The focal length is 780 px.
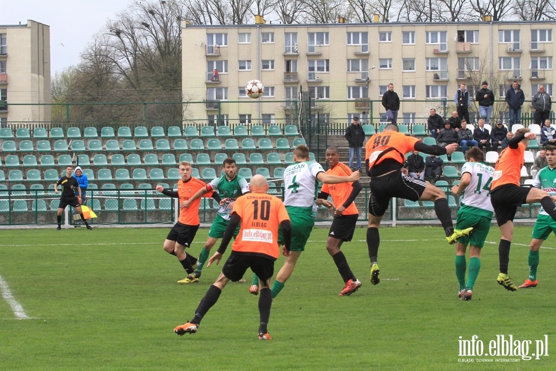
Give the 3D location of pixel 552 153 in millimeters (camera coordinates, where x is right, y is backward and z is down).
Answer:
(3937, -11195, -465)

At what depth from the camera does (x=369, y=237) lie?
1118 centimetres

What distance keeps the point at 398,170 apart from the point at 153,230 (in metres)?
15.2

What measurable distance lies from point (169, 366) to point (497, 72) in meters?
72.6

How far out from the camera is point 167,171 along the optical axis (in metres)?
29.7

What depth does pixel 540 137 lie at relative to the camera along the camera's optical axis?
2994cm

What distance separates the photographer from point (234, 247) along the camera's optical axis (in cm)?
790

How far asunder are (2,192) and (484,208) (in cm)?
1956

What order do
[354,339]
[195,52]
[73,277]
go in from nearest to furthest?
[354,339]
[73,277]
[195,52]

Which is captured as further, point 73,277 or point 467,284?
point 73,277

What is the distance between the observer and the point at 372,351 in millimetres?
7258

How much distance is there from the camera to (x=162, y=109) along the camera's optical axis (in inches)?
1347

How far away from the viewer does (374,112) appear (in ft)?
112

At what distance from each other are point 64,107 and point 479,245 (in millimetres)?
29258

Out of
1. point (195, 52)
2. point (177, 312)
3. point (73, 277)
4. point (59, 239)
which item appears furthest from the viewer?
point (195, 52)

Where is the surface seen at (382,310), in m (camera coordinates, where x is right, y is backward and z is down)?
(1.29, -9.65, 1.55)

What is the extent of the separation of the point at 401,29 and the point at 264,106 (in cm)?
4022

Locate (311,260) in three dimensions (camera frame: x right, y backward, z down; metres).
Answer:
(0.68, -15.79, 1.52)

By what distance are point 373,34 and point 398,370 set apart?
72.0 m

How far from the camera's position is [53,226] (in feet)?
85.9

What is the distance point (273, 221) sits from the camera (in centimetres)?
798

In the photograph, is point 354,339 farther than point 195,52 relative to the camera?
No

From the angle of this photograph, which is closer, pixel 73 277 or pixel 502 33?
pixel 73 277
